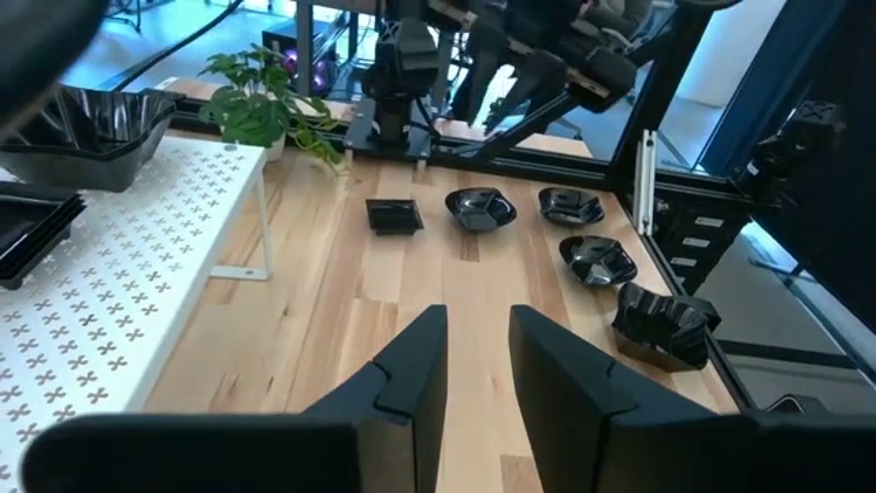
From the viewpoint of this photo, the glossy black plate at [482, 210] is 21.3 inches away.
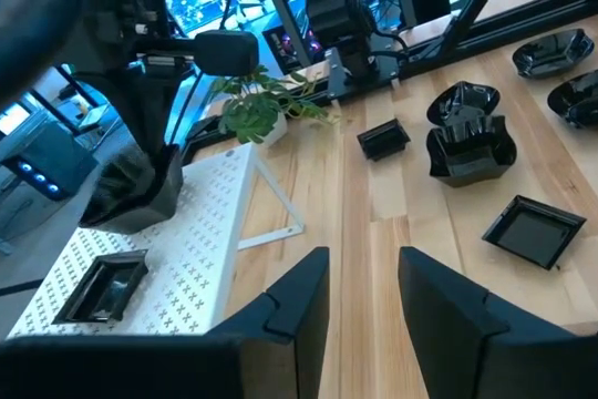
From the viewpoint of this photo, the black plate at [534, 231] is 12.9 inches away.
